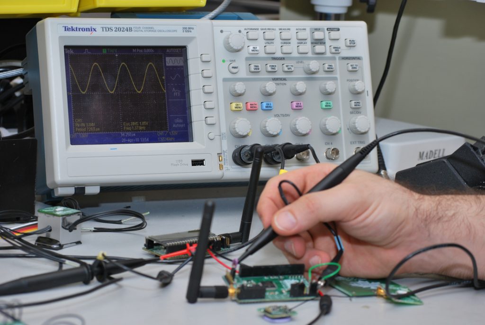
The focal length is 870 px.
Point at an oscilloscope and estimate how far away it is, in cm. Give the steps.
Location: (191, 98)
Edge pixels: (36, 107), (368, 86)
Size in the image = sqrt((368 - 36)**2 + (107 - 86)**2) = 333 px
Actual size ~ 33.0 cm
Depth = focal length * actual size / size in the image = 870 * 33.0 / 333 = 86.2 cm
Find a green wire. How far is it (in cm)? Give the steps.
Location: (324, 264)
Edge pixels: (308, 273), (341, 266)
Size in the image = sqrt((341 - 308)**2 + (273 - 266)**2) = 34 px
Actual size ~ 2.7 cm
Depth = focal length * actual size / size in the image = 870 * 2.7 / 34 = 69.1 cm
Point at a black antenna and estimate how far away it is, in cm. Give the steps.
Location: (200, 262)
Edge pixels: (202, 297), (205, 201)
Size in the image = sqrt((205 - 202)**2 + (297 - 201)**2) = 96 px
Actual size ~ 7.1 cm
Depth = focal length * actual size / size in the image = 870 * 7.1 / 96 = 64.3 cm
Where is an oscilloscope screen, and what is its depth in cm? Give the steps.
Location: (127, 95)
Edge pixels: (67, 88), (188, 100)
Size in the image = sqrt((188 - 67)**2 + (100 - 88)**2) = 122 px
Actual size ~ 11.9 cm
Depth = focal length * actual size / size in the image = 870 * 11.9 / 122 = 84.9 cm
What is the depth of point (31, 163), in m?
0.84
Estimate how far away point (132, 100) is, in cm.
85.0
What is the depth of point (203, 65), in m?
0.86
